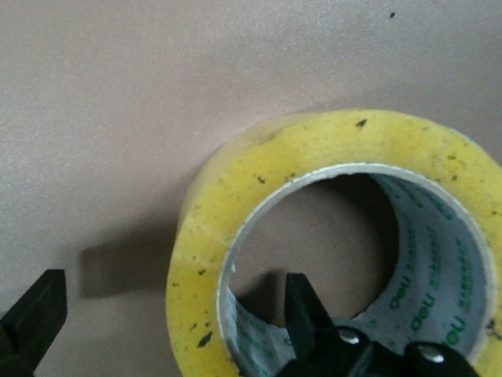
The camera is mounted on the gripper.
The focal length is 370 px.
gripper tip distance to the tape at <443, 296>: 10 cm
